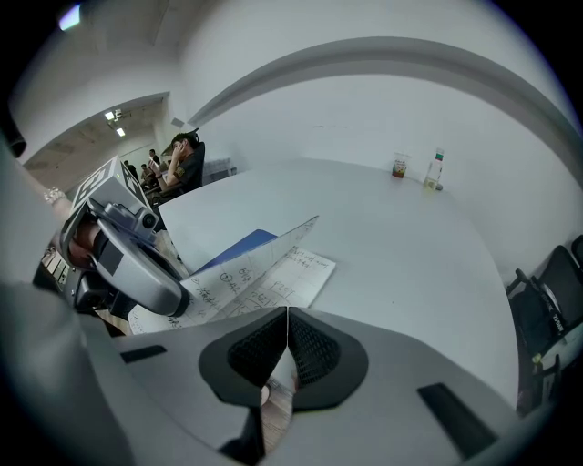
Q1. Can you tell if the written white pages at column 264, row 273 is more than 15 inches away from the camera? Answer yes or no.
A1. No.

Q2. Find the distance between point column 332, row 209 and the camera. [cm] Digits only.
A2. 28.9

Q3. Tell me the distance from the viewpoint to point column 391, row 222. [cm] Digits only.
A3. 24.3

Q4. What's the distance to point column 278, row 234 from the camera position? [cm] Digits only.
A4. 23.2

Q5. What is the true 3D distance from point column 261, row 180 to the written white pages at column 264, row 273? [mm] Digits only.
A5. 431

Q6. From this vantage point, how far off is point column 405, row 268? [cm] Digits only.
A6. 15.5

